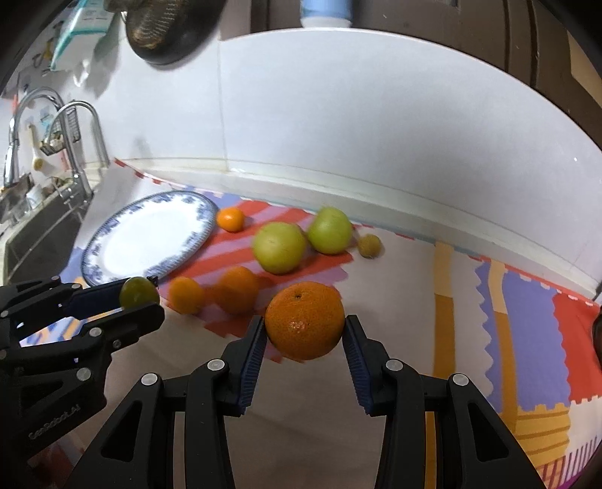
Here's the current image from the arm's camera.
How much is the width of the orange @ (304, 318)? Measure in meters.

roughly 0.040 m

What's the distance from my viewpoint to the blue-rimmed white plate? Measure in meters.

roughly 0.277 m

